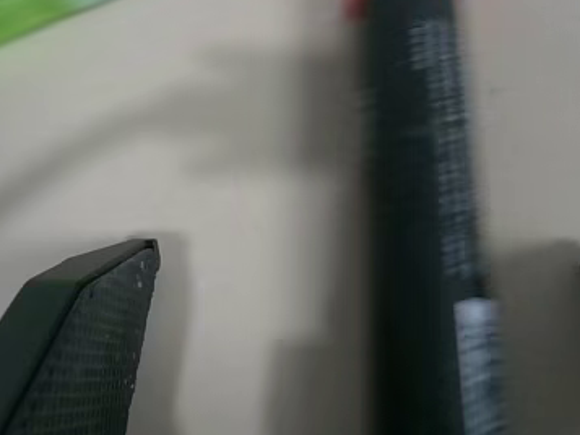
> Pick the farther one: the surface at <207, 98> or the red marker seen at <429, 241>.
the surface at <207, 98>
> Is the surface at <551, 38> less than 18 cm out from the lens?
yes
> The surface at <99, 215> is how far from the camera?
about 10.8 cm
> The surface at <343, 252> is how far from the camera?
about 10.3 cm
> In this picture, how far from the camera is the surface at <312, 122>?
about 11.0 cm
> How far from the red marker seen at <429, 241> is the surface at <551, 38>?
about 5.1 cm
